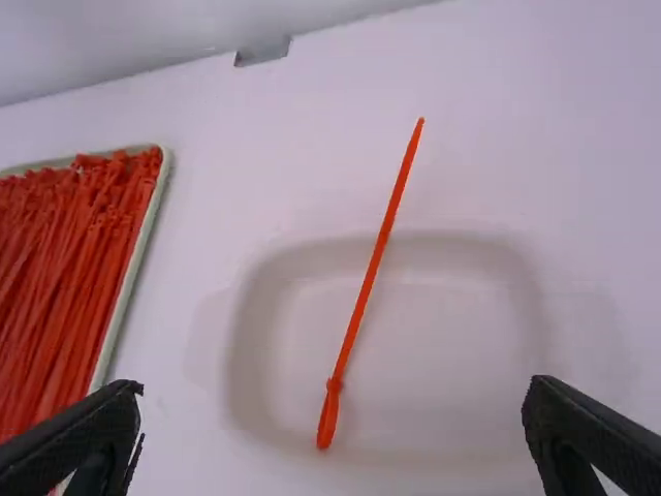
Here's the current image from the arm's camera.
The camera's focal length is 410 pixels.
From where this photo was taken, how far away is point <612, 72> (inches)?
That's 11.7 inches.
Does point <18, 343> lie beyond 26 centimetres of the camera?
yep
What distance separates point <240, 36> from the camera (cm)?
46.4 centimetres or so.
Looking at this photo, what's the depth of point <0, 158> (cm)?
Its depth is about 50.2 centimetres.
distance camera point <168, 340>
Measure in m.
Around 0.311 metres.
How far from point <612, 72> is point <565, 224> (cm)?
Roughly 13.5 centimetres.
